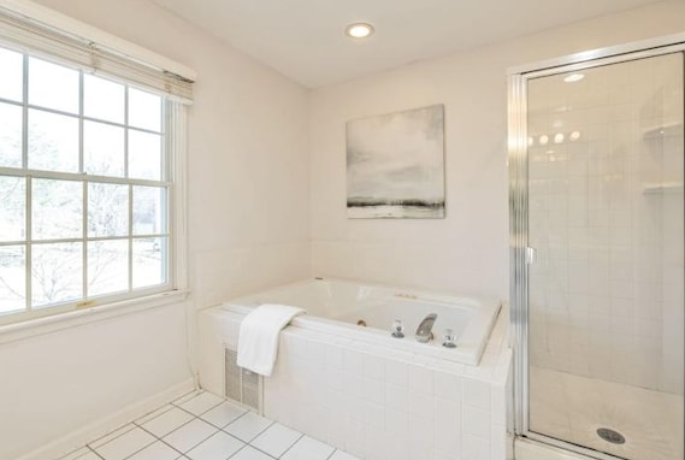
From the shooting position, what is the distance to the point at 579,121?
1.96 metres

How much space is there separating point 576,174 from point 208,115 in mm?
2475

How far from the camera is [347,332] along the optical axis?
1656 mm

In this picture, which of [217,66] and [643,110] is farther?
[217,66]

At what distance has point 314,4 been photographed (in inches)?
73.8

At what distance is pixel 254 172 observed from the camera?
8.52ft

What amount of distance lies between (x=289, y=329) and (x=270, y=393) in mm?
382

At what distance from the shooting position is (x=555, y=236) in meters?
2.00

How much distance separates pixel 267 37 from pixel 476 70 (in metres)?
1.52

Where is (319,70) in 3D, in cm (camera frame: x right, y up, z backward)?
(-19, 136, -273)

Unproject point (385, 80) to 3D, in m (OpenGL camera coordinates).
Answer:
(0.38, 1.28, -2.70)

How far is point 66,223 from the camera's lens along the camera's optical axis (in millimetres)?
1667

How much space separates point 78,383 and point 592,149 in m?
3.21

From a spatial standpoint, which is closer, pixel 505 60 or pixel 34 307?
pixel 34 307

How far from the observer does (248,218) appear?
8.40 ft

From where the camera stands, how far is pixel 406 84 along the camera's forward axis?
2601 mm

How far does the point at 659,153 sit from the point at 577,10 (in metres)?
0.98

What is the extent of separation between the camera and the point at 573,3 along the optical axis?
1792 mm

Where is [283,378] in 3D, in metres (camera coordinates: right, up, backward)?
(-0.31, -0.80, -1.76)

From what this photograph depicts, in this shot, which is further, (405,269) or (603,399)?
(405,269)

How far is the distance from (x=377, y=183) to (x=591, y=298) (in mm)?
1743

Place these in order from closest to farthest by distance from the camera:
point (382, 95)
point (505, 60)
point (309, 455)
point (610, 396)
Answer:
point (309, 455) < point (610, 396) < point (505, 60) < point (382, 95)

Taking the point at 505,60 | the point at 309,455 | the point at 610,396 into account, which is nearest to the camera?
the point at 309,455
